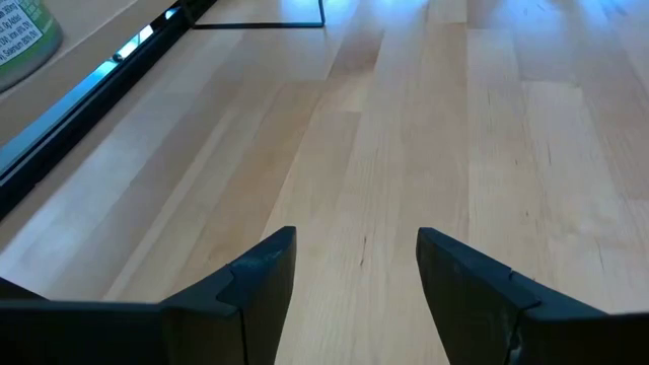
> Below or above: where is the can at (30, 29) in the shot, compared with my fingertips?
above
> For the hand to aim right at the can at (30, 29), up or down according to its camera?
up
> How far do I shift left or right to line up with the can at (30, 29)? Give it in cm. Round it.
12 centimetres to the left
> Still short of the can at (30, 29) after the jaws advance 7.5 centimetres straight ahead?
no
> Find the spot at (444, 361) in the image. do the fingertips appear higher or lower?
higher
